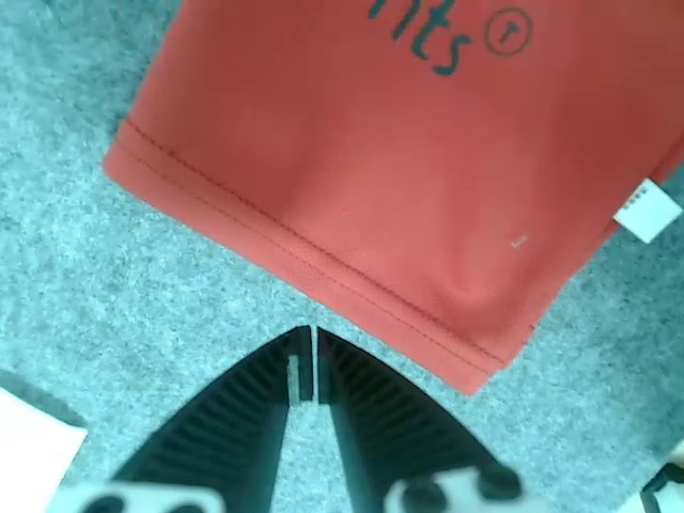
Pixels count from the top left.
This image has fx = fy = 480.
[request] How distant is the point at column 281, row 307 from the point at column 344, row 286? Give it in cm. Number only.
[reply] 2.9
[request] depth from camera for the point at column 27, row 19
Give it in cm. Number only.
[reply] 13.6
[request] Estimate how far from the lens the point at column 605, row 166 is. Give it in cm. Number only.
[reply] 15.0
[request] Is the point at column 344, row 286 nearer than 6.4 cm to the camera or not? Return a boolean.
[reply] false
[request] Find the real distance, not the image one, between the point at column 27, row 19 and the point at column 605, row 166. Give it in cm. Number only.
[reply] 17.6
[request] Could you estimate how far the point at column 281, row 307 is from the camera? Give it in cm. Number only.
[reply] 17.5
